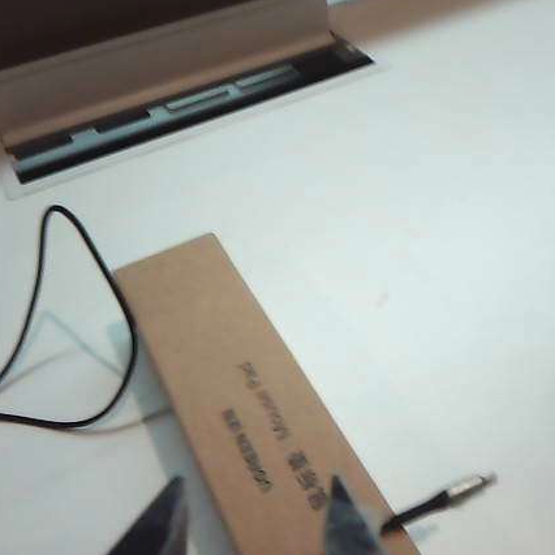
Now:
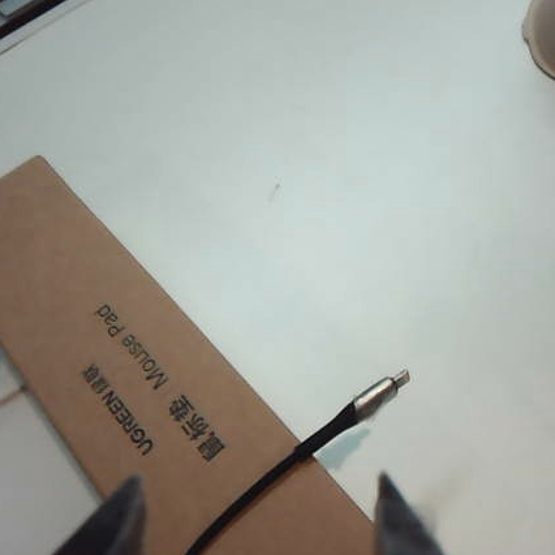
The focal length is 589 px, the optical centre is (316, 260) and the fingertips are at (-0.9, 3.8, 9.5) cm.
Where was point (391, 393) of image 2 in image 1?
[480, 489]
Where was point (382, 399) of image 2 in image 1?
[471, 492]
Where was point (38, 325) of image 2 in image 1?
[192, 365]
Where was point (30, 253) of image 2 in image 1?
[194, 307]
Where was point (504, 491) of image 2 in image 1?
out of view
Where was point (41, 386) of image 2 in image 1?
[186, 415]
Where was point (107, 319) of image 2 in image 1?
[248, 374]
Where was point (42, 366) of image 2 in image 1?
[189, 399]
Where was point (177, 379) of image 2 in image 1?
[298, 436]
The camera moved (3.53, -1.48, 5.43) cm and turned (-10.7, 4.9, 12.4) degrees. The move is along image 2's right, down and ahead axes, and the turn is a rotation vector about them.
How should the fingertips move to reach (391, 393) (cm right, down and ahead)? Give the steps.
Match in image 1: (480, 489)
Lens distortion: small
Without the rotation = (480, 489) rotated by (10.7, -4.9, -12.4) degrees = (451, 335)
Shift in x = 451 - 391 = 60 px
Pixels from centre = 451 - 316 = 135 px
Depth = (focal length * move right - pixels from centre * move ahead) / shift = (589 * 3.53 - 135 * 5.43) / 60 = (2079.17 - 733.05) / 60 = 1346.12 / 60 = 22.4 cm
Right of the camera = (x - centre x) * depth / focal length = (391 - 316) * 22.4 / 589 = 2.9 cm
Down from the camera = (y - centre y) * depth / focal length = (393 - 260) * 22.4 / 589 = 5.1 cm
Offset = (right, down, depth) - fingertips = (2.9, 5.1, 22.4) - (-0.9, 3.8, 9.5) = (3.8, 1.3, 12.9) cm
Would the fingertips close on that exact spot? no
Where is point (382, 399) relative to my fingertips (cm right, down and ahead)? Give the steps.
Match in image 1: (471, 492)
Lens distortion: small
Without the rotation = (471, 492) rotated by (10.7, -4.9, -12.4) degrees = (444, 340)
Shift in x = 444 - 382 = 62 px
Pixels from centre = 444 - 316 = 128 px
Depth = (focal length * move right - pixels from centre * move ahead) / shift = (589 * 3.53 - 128 * 5.43) / 62 = (2079.17 - 695.04) / 62 = 1384.13 / 62 = 22.3 cm
Right of the camera = (x - centre x) * depth / focal length = (382 - 316) * 22.3 / 589 = 2.5 cm
Down from the camera = (y - centre y) * depth / focal length = (399 - 260) * 22.3 / 589 = 5.3 cm
Offset = (right, down, depth) - fingertips = (2.5, 5.3, 22.3) - (-0.9, 3.8, 9.5) = (3.4, 1.5, 12.8) cm
Would the fingertips close on that exact spot? no
